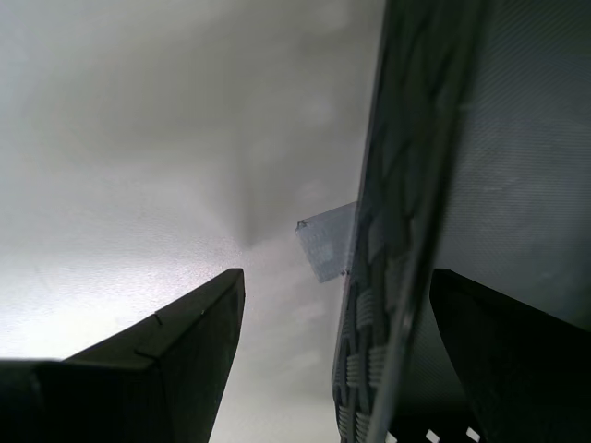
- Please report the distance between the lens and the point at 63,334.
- 12.4 centimeters.
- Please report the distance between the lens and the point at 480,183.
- 11.5 centimeters.
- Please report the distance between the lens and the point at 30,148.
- 9.6 centimeters.
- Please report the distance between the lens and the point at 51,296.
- 11.7 centimeters.
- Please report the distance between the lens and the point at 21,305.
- 11.7 centimeters.
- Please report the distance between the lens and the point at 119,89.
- 9.3 centimeters.
